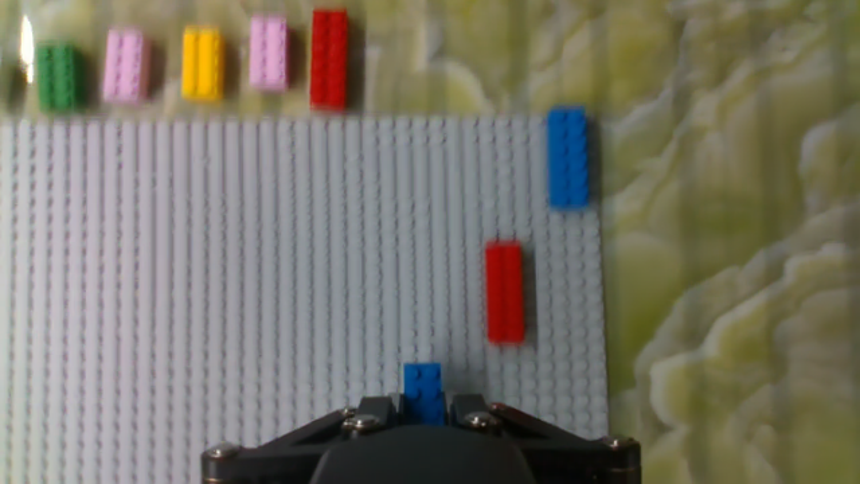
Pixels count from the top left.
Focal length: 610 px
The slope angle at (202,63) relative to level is 5 degrees.
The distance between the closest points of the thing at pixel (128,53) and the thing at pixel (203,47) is 0.017 meters.
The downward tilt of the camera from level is 86 degrees.
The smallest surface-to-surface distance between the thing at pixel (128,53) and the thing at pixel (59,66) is 0.010 meters.
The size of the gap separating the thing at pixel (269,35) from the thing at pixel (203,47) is 0.012 meters.
